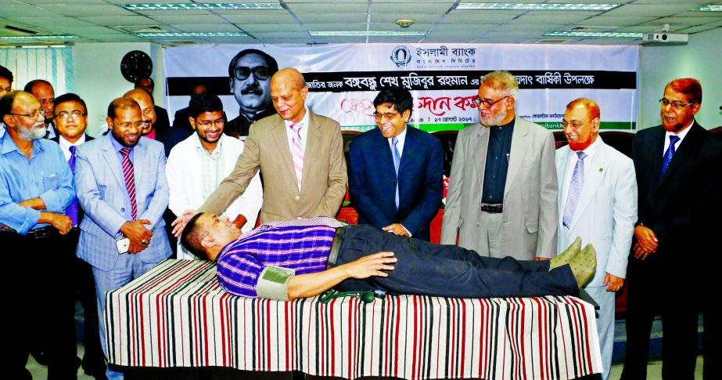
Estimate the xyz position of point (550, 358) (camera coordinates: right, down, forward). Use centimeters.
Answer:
(77, 68, 203)

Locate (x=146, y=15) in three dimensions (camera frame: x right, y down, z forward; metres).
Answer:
(-2.85, -2.32, 6.64)

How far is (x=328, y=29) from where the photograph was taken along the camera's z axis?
25.0 ft

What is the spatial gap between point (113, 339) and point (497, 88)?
225cm

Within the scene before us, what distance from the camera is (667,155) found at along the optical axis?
270cm

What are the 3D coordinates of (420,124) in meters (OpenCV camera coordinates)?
(0.98, -1.07, 8.22)

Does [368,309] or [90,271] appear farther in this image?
[90,271]

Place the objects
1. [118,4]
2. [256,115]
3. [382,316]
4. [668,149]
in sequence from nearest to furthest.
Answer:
[382,316] < [668,149] < [118,4] < [256,115]

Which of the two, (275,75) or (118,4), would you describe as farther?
(118,4)

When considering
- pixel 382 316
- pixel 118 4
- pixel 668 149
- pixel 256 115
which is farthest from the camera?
pixel 256 115

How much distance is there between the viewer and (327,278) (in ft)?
6.86

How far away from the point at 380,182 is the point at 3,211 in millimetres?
1997

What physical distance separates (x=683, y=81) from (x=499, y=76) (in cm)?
95

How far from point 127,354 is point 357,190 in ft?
4.99

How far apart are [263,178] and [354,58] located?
5.51 meters

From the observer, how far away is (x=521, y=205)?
273 cm

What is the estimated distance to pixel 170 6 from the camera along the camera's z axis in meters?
6.18

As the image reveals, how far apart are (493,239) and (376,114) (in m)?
0.99

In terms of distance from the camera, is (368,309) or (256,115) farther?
(256,115)

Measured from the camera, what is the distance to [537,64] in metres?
8.51

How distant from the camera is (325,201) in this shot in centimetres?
299

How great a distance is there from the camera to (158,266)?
2672 mm

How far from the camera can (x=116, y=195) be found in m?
2.77
